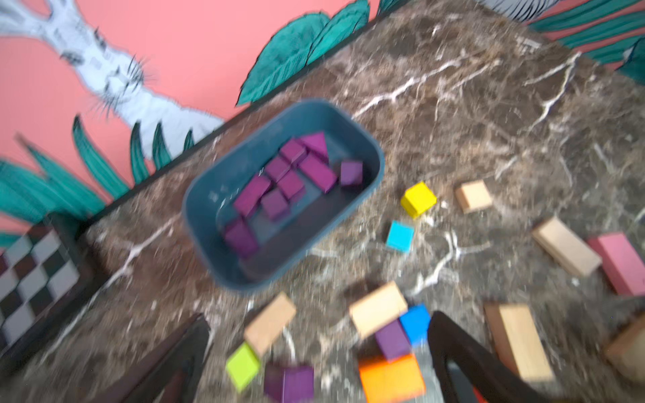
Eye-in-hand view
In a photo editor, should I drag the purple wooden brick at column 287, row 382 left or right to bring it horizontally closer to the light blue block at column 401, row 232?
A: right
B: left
A
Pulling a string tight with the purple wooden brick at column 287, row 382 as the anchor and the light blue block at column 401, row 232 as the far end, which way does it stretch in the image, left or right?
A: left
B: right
B
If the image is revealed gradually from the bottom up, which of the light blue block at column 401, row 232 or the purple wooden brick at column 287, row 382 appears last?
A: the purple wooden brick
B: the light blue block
B
